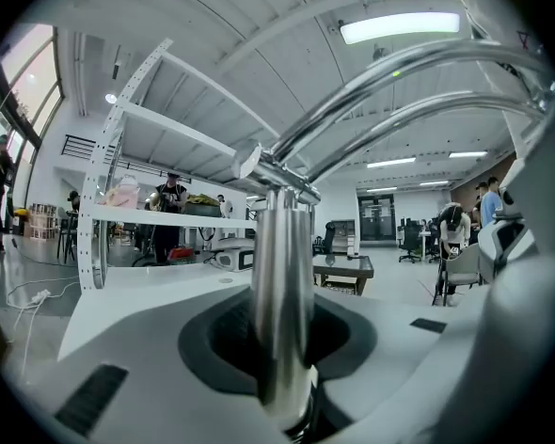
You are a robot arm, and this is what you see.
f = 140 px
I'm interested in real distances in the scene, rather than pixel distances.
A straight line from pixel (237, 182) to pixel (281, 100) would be 1.56 m long.
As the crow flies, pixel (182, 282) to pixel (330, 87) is 2.53 m.
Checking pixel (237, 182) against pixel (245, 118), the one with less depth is pixel (245, 118).
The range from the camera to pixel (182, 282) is 0.47 m.
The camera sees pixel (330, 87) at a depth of 1.41 m.
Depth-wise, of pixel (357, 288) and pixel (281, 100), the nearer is pixel (357, 288).
